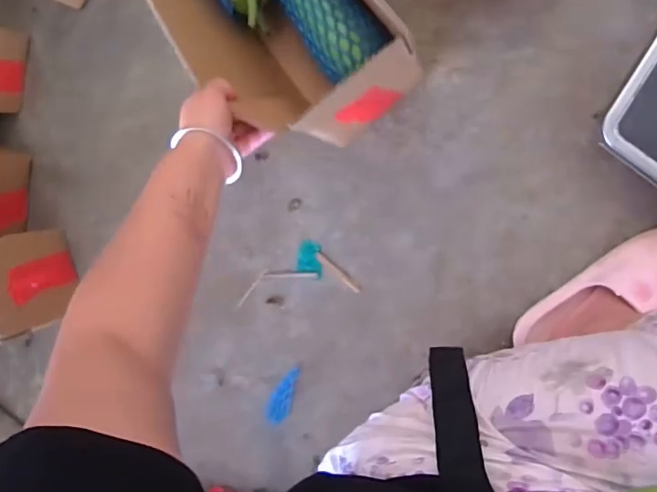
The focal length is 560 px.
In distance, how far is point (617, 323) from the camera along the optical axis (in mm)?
542

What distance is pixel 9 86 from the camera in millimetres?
807

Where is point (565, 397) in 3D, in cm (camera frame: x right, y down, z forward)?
(15.9, 11.3, 36.3)

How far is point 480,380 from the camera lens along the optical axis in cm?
43.0

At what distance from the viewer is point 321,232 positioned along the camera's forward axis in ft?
2.282

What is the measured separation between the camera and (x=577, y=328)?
0.580 meters

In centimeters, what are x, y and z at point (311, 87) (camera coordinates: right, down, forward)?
(-2.4, -18.8, 65.8)

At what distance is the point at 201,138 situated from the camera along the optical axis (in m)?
0.463

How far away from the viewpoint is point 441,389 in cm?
42.8

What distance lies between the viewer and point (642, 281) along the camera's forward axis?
21.52 inches

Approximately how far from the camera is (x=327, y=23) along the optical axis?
1.880ft
